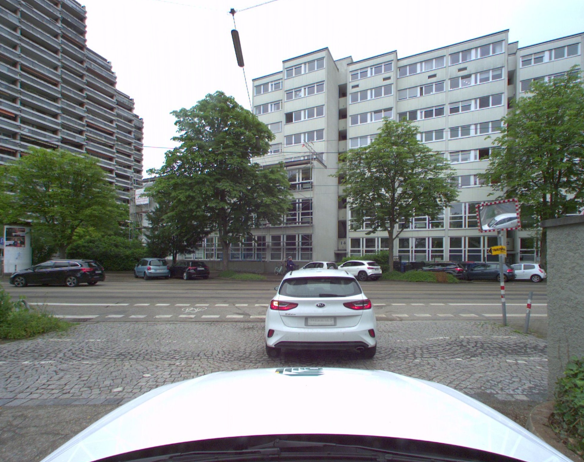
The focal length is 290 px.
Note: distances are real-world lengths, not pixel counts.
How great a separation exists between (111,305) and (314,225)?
22.2 metres

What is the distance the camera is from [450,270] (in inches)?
850

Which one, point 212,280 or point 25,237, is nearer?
point 212,280

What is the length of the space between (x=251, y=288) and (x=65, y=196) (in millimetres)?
18328

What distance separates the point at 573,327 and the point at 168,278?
22295mm

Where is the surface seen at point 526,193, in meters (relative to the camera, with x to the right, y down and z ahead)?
(21.66, -3.38, 26.96)

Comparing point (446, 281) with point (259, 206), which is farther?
point (259, 206)

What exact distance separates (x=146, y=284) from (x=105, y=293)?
15.6 ft

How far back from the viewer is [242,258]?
33.9 metres

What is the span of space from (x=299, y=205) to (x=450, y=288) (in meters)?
18.5

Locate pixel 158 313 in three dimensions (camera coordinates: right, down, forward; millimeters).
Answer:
(-4092, 2507, 8787)

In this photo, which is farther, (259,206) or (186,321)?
(259,206)

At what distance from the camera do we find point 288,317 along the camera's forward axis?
14.0 ft

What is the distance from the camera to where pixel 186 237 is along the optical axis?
25578mm

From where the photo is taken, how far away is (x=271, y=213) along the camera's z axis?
24879mm

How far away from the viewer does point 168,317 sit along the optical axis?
8.40m

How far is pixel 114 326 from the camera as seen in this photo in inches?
280

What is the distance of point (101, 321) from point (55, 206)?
60.3 feet

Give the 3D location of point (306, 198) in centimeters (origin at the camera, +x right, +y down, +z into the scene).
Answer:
(157, -334, 3111)

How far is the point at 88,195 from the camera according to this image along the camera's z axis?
25695 mm

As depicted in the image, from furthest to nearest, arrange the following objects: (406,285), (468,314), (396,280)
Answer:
(396,280) > (406,285) > (468,314)

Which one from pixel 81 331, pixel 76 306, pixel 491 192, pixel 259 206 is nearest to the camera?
pixel 81 331

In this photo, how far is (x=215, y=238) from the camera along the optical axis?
35.9 m
